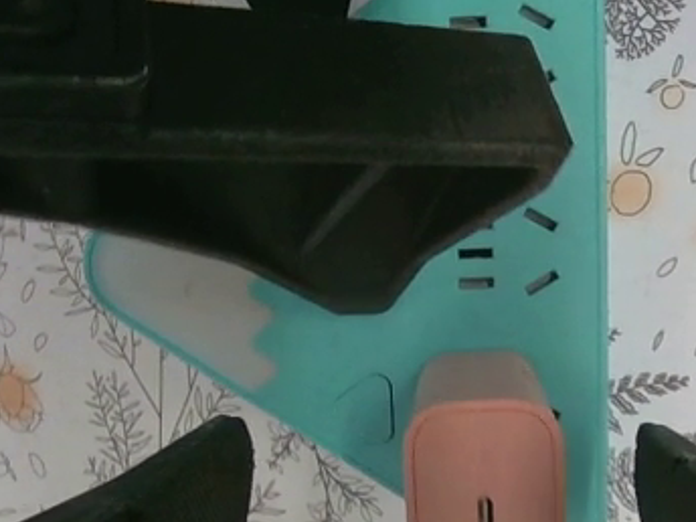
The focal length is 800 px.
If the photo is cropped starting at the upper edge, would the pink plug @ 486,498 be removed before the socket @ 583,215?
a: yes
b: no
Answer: b: no
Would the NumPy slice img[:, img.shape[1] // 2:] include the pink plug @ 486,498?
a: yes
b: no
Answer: a: yes
